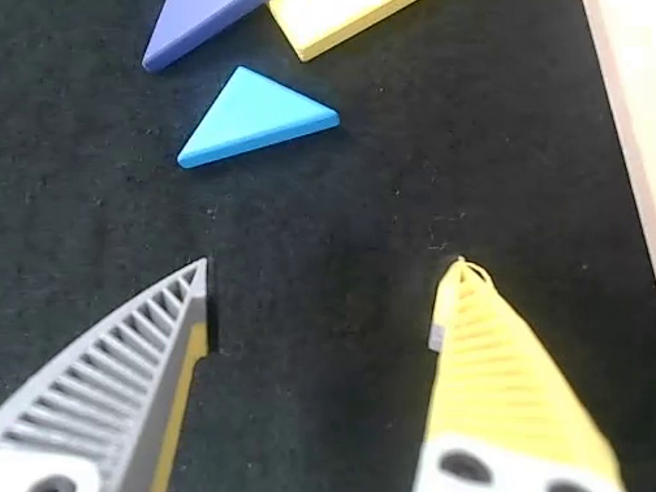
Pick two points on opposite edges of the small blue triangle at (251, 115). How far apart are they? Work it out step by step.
Physical size ~ 2.5 cm
Edge pixels: (238, 68), (260, 147)
Size in pixels = sqrt((260 - 238)**2 + (147 - 68)**2) = 82 px
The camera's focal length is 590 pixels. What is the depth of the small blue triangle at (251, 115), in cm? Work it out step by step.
Depth = focal length * physical size / size in pixels = 590 * 2.5 / 82 = 18.0 cm
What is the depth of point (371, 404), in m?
0.147
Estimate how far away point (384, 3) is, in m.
0.173
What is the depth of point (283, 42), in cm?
18.6
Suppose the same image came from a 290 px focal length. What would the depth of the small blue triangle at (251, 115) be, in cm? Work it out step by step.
Depth = focal length * physical size / size in pixels = 290 * 2.5 / 82 = 8.8 cm
